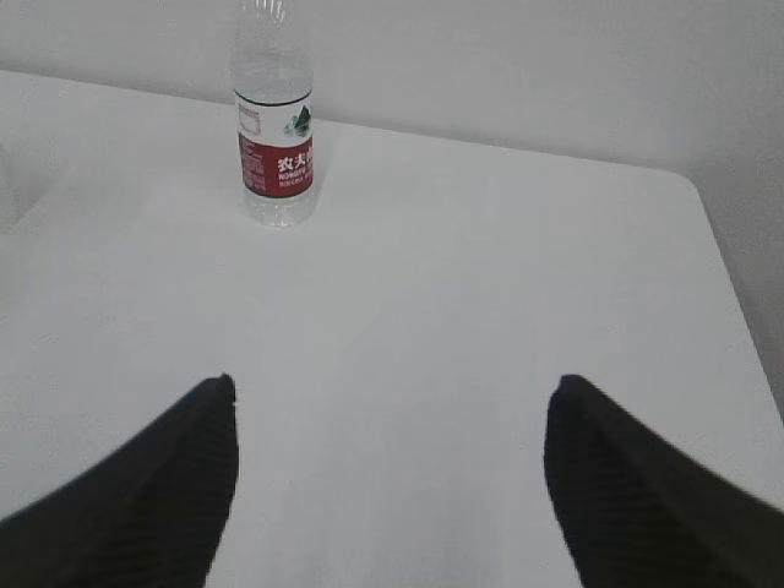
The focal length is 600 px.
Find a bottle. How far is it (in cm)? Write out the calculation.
Pixel: (271, 64)
Edge pixels: (237, 115), (311, 108)
Apparent size = sqrt((311 - 237)^2 + (115 - 108)^2) = 74 px
Real size ≈ 5.8 cm
Distance from the camera = focal length * real size / apparent size = 600 * 5.8 / 74 = 47.0 cm
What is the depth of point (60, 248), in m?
0.50
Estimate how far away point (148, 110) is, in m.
0.65
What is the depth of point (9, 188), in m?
0.50
